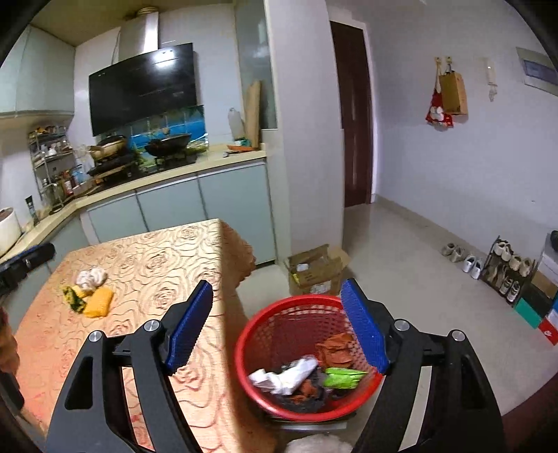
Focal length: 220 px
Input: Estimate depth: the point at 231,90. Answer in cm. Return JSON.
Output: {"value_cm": 136.1}
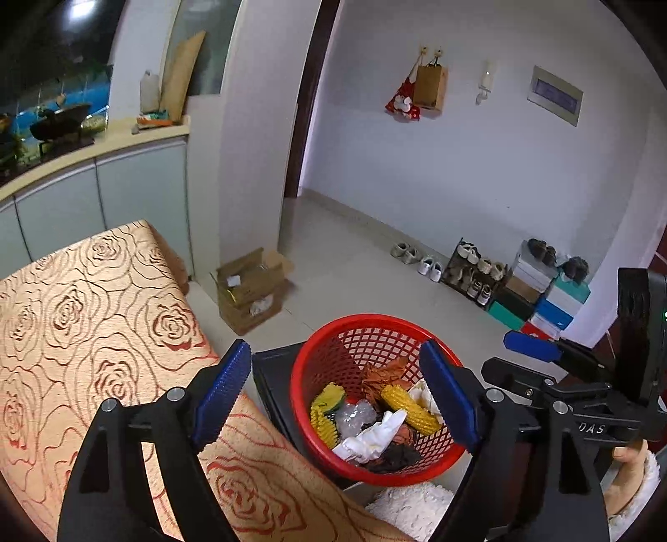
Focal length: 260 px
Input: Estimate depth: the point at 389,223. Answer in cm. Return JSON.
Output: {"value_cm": 200.6}
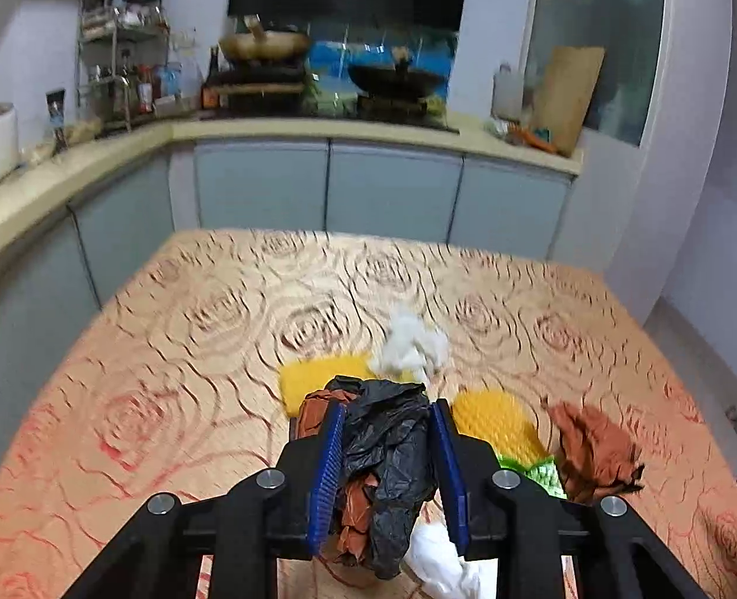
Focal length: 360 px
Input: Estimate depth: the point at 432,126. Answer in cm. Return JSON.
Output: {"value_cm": 97.4}
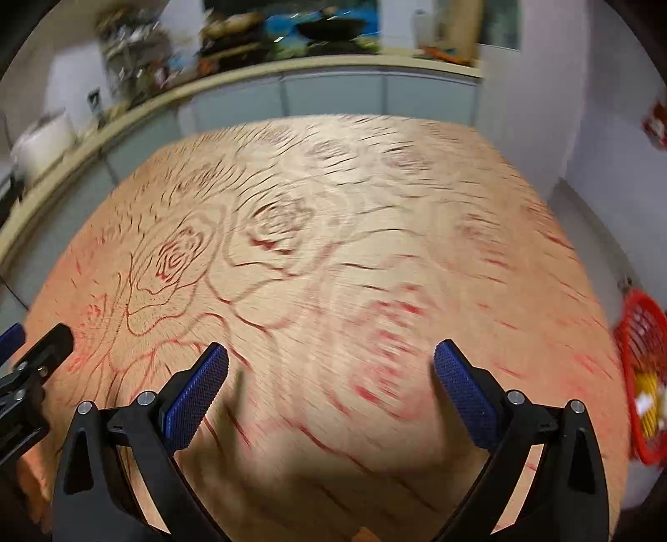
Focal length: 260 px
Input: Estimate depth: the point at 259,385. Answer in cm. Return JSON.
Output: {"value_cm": 12.3}
